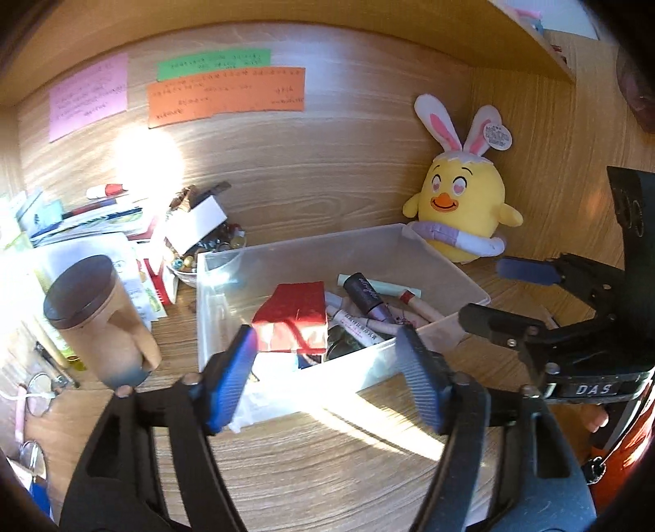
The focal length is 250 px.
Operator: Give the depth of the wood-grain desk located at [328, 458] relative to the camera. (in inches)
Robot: ~6.1 inches
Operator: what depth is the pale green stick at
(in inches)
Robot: ~12.0 inches
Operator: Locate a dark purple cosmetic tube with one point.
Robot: [368, 297]
